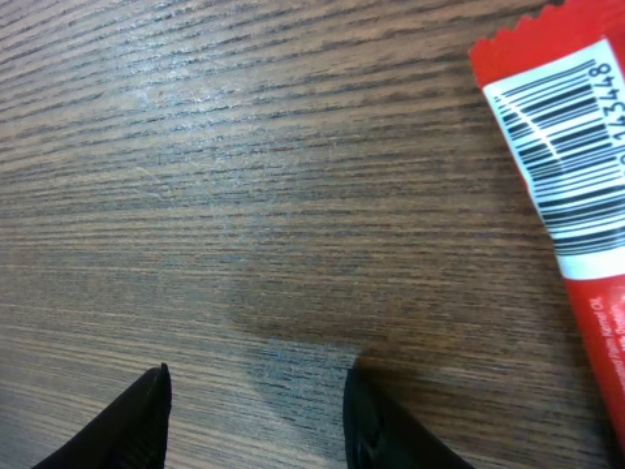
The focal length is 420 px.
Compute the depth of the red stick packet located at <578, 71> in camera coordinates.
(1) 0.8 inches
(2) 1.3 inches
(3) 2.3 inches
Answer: (3) 2.3 inches
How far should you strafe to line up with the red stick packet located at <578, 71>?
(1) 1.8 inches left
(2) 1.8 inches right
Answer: (2) 1.8 inches right
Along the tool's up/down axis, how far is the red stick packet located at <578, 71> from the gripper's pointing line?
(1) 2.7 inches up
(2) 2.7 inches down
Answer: (1) 2.7 inches up
